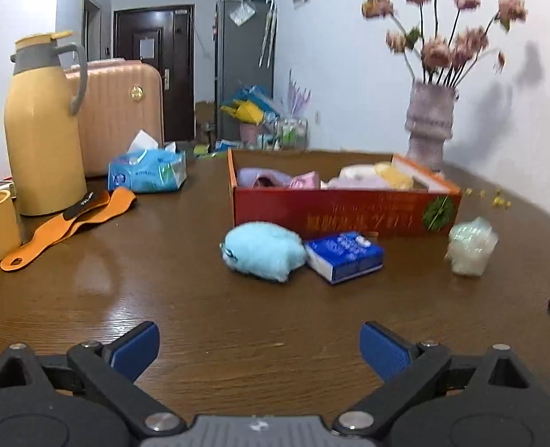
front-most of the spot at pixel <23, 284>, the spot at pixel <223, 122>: The spot at pixel <23, 284>.
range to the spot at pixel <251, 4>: 2.669 m.
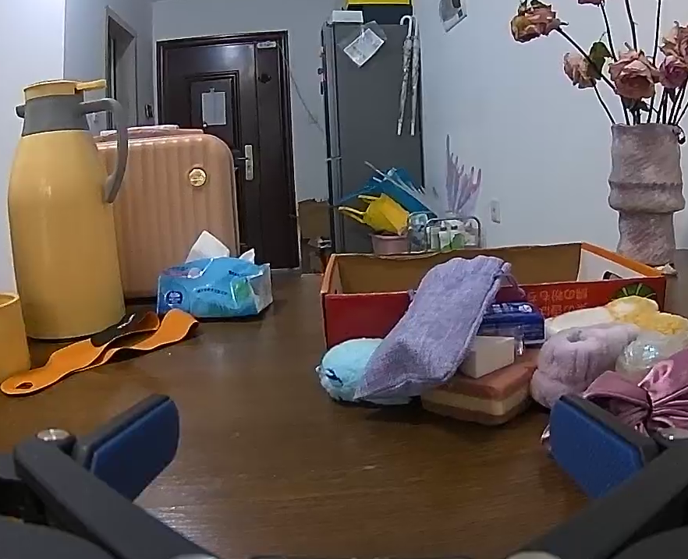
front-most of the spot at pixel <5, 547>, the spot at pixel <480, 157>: The spot at pixel <5, 547>.
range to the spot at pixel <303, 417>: 0.422 m.
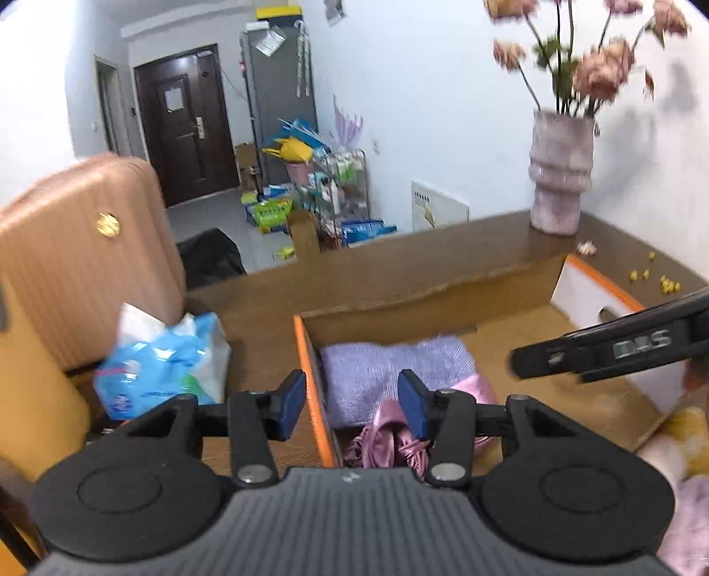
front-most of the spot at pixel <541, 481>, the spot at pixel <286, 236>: The spot at pixel <541, 481>.
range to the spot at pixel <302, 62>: 2.260 m.
